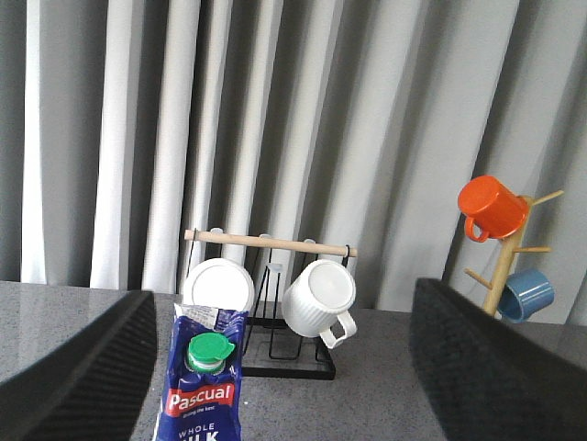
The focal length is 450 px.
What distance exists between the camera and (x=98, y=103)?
2.371 ft

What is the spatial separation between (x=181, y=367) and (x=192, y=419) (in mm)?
39

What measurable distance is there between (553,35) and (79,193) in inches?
32.94

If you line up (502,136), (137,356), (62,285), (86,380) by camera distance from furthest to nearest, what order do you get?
(502,136) > (62,285) > (137,356) > (86,380)

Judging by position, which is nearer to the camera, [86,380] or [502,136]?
[86,380]

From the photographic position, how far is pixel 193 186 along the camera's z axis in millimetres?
741

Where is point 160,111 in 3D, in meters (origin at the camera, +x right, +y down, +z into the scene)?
(-0.210, -0.138, 0.706)

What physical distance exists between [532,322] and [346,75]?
624 millimetres

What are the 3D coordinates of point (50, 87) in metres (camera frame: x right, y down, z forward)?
(-0.353, -0.163, 0.659)

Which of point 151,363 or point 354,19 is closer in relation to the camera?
point 151,363

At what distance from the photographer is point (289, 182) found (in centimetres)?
77.3

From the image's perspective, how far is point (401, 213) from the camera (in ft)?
2.762

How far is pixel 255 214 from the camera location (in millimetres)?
807

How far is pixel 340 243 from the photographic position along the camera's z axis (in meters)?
0.827

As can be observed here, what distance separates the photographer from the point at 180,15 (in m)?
0.651

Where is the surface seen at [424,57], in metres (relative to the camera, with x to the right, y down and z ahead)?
(0.221, -0.242, 0.769)

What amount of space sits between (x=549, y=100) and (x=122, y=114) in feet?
2.372

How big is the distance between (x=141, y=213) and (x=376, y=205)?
1.376ft

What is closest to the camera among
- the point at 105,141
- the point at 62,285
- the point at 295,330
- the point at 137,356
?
the point at 137,356

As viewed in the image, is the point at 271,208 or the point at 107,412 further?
the point at 271,208

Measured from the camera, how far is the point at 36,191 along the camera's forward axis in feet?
2.271

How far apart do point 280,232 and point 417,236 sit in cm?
26.2

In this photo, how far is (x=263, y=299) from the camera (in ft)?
2.575
